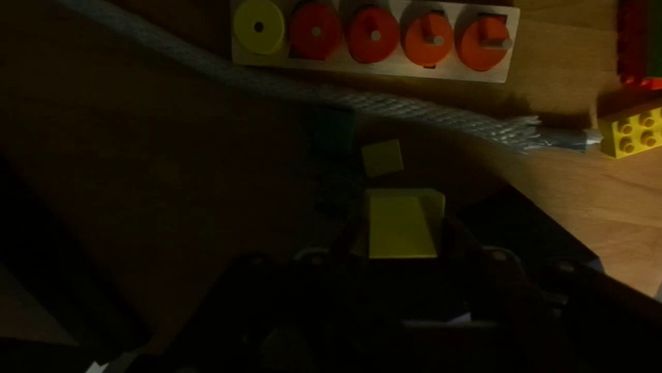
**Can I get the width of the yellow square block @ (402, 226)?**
31 millimetres

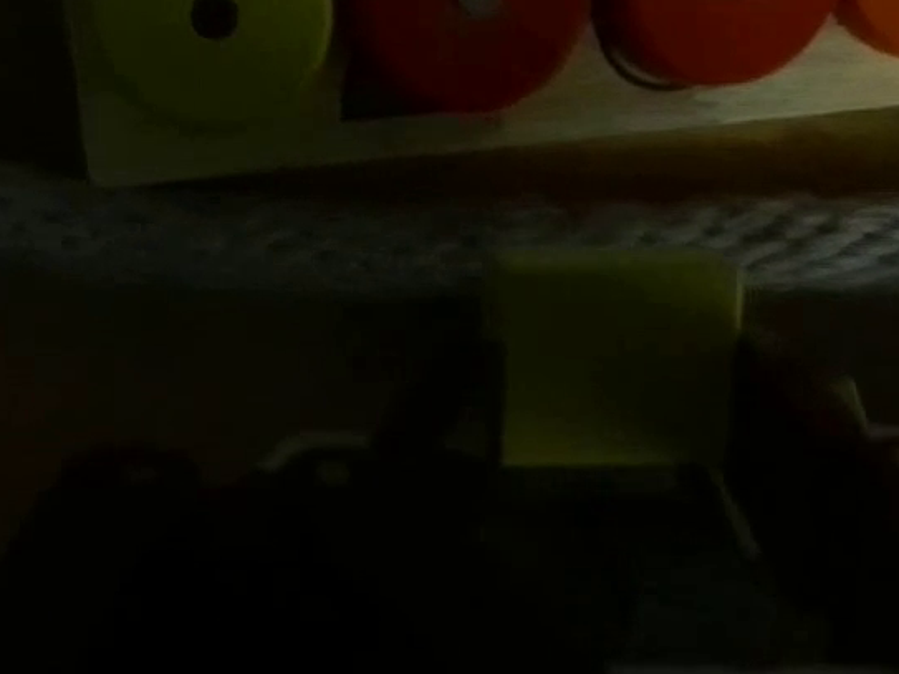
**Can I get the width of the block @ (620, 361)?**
30 millimetres

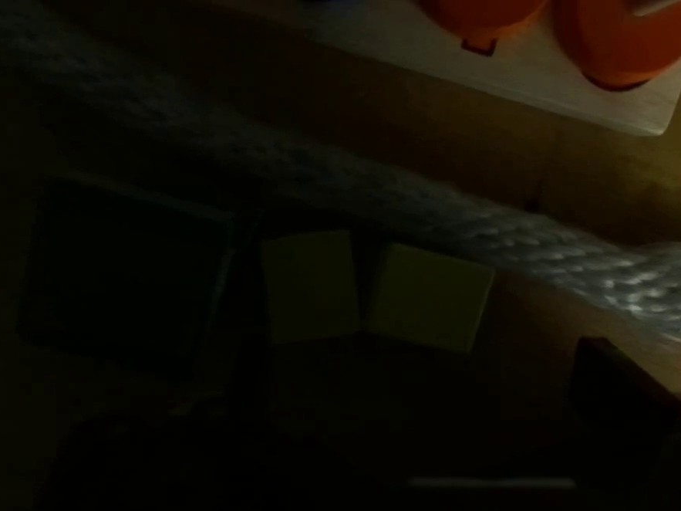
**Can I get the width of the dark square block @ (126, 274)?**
41 millimetres

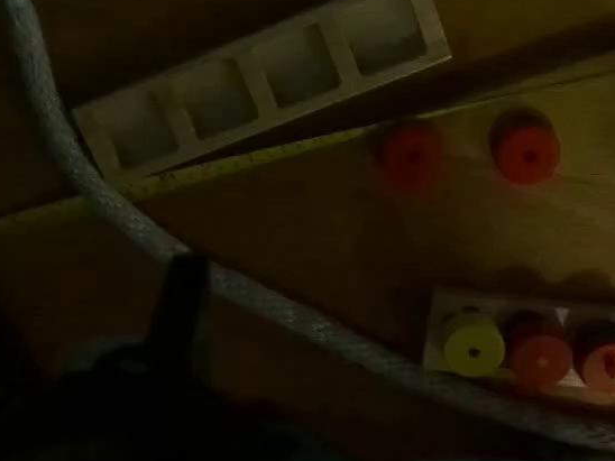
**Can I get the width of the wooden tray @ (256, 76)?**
55 millimetres

